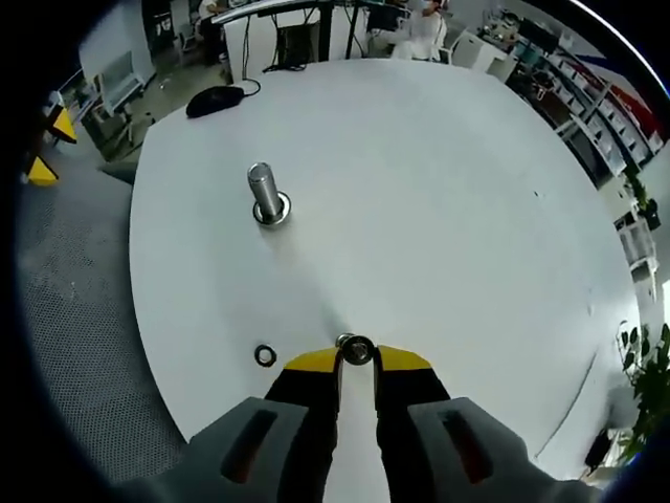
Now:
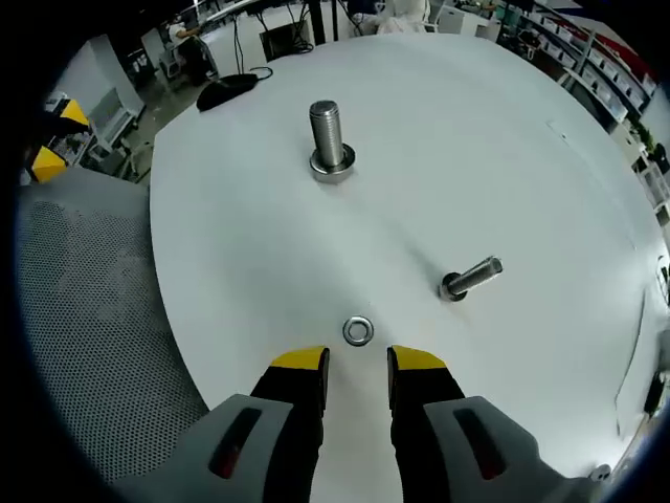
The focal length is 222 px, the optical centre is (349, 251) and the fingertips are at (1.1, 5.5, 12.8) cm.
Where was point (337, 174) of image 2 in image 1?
[273, 224]
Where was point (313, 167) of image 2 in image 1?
[255, 214]
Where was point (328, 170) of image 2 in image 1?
[266, 218]
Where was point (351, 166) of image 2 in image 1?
[285, 216]
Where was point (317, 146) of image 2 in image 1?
[257, 200]
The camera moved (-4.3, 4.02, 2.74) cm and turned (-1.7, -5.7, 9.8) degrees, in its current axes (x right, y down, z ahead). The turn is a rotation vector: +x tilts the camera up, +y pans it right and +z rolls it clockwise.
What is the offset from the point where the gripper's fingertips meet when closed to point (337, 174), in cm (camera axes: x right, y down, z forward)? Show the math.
In image 1: (273, 224)
Lens distortion: small
With the camera's turn undone = (273, 224) rotated by (1.7, 5.7, -9.8) degrees = (293, 229)
Shift in y = 229 − 174 = 55 px
Pixels from centre = 229 − 251 = -22 px
Depth = (focal length × move down − pixels from centre × move ahead) ÷ shift = (222 × 4.02 − (-22) × 2.74) ÷ 55 = (892.44 − (-60.28)) ÷ 55 = 952.72 ÷ 55 = 17.3 cm
Right of the camera ≈ -1.0 cm
Down from the camera ≈ -6.3 cm
From the fingertips = (right, down, depth) − fingertips = (-1.0, -6.3, 17.3) − (1.1, 5.5, 12.8) = (-2.1, -11.8, 4.5) cm
Between the fingers? no
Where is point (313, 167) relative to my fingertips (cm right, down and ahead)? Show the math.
In image 1: (255, 214)
Lens distortion: small
With the camera's turn undone = (255, 214) rotated by (1.7, 5.7, -9.8) degrees = (274, 223)
Shift in y = 223 − 167 = 56 px
Pixels from centre = 223 − 251 = -28 px
Depth = (focal length × move down − pixels from centre × move ahead) ÷ shift = (222 × 4.02 − (-28) × 2.74) ÷ 56 = (892.44 − (-76.72)) ÷ 56 = 969.16 ÷ 56 = 17.3 cm
Right of the camera ≈ -3.0 cm
Down from the camera ≈ -7.0 cm
From the fingertips = (right, down, depth) − fingertips = (-3.0, -7.0, 17.3) − (1.1, 5.5, 12.8) = (-4.1, -12.5, 4.5) cm
Between the fingers? no
